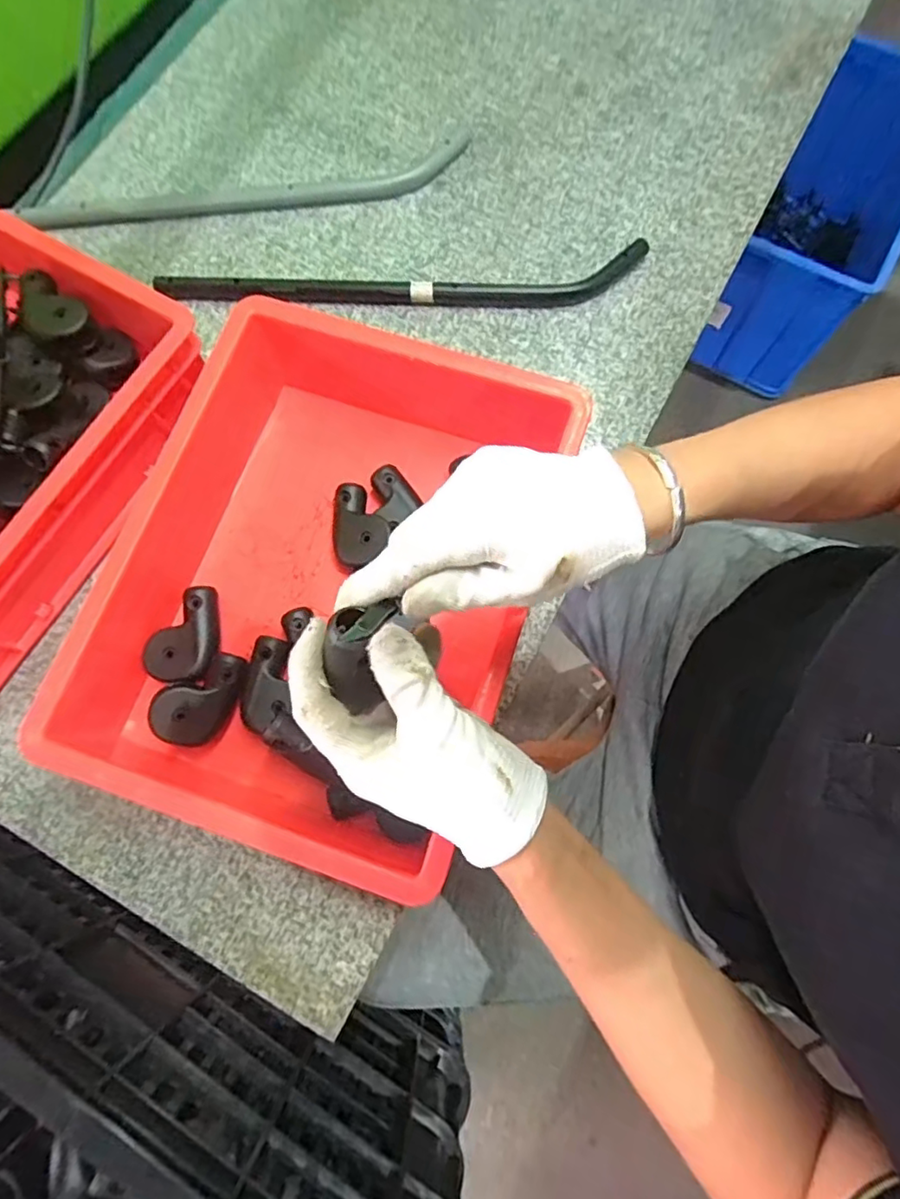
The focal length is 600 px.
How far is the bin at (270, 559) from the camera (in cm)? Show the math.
Edges: (397, 335), (227, 840)
True span: about 37.4 cm
Span in the image = sqrt((397 - 227)^2 + (840 - 335)^2) = 533 px
Depth = focal length * true span / span in the image = 600 * 37.4 / 533 = 42.1 cm
